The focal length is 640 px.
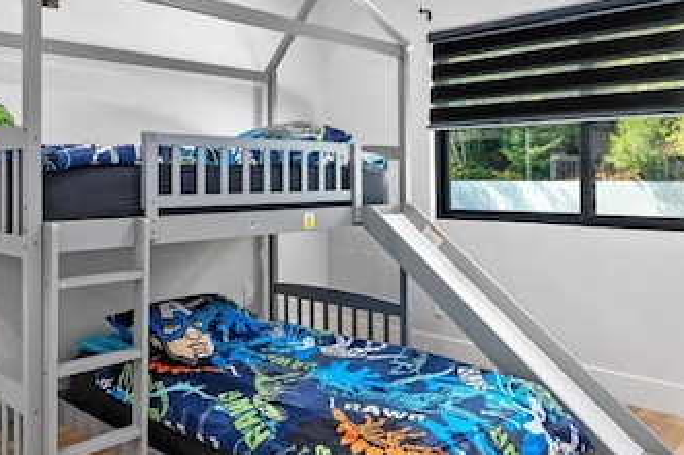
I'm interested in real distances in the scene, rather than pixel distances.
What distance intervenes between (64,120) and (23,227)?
1.27m

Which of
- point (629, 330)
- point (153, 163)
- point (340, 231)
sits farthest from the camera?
point (340, 231)

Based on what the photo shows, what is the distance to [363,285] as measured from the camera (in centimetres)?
410

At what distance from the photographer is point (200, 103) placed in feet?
11.4

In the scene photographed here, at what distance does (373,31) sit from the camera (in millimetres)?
4028

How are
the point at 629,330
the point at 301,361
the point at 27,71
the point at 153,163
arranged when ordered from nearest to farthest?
the point at 27,71, the point at 153,163, the point at 301,361, the point at 629,330

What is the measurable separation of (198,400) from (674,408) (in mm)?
2184

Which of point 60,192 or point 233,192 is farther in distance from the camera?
point 233,192

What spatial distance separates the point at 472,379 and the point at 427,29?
7.14ft

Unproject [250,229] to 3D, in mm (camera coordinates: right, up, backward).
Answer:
(-347, -5, -2338)

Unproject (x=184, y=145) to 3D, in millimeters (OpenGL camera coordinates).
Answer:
(-540, 280, -2101)

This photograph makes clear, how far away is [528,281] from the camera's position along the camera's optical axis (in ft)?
11.5

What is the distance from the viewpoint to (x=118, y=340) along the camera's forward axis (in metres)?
2.78

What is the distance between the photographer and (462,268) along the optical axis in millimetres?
2930

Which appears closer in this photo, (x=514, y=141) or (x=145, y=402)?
(x=145, y=402)

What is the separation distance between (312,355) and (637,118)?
191 centimetres

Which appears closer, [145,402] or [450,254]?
[145,402]

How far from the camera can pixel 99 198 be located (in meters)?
1.92

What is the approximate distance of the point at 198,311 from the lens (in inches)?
115

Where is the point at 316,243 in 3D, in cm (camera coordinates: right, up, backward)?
(-19, -10, -415)

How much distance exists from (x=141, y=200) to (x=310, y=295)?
157 centimetres

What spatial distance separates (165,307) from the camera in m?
2.79

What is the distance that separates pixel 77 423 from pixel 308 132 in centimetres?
159
